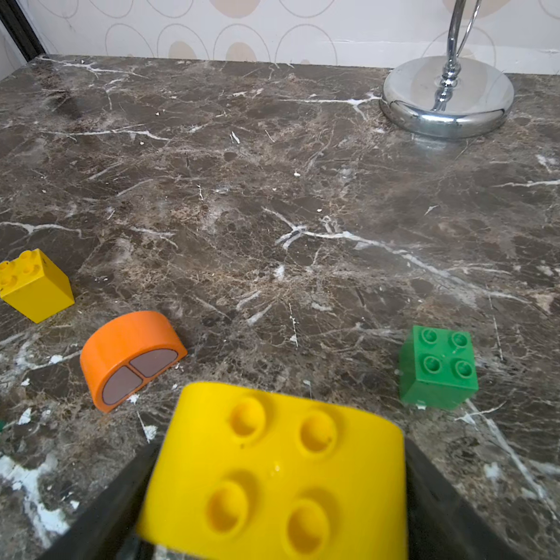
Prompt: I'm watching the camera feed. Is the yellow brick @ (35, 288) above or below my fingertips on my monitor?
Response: Above.

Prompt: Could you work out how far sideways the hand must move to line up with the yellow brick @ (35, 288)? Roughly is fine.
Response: 19 cm left.

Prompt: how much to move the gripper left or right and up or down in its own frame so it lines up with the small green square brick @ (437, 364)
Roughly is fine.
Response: 8 cm right / 3 cm down.

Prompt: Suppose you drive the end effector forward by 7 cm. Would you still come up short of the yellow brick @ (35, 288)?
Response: Yes.

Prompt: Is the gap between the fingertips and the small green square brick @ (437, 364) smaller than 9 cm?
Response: No.

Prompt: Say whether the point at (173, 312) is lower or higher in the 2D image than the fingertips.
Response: Higher.

